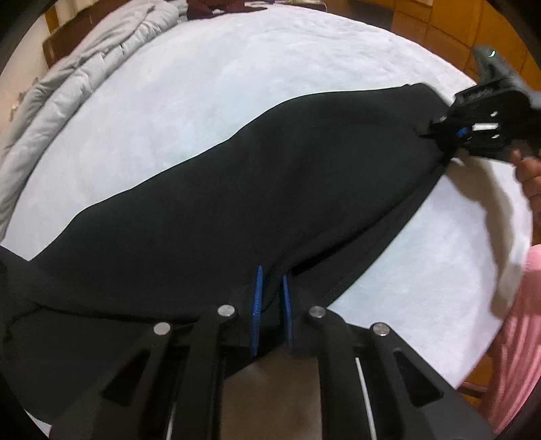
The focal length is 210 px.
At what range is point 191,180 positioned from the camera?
16.3cm

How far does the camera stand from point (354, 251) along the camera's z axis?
131mm

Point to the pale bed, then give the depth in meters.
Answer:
(237,85), 0.253 meters

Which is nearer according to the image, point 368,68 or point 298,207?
point 298,207

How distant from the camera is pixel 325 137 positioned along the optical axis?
164 millimetres

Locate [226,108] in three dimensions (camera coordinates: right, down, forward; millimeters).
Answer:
(-55, -143, 223)

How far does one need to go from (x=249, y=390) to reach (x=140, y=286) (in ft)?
0.359

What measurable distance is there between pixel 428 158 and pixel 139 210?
271 millimetres

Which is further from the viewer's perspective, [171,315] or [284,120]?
[284,120]

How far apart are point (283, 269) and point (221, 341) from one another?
0.215ft

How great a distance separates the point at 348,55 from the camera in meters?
0.307

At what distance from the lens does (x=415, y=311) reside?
11.7 cm

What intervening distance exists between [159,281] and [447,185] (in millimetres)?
284

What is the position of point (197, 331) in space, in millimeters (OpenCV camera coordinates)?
(-27, 38, 65)

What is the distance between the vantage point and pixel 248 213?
146 millimetres

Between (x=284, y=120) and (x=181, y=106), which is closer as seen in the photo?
(x=284, y=120)

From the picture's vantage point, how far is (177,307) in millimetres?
125

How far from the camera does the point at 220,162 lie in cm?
16.7
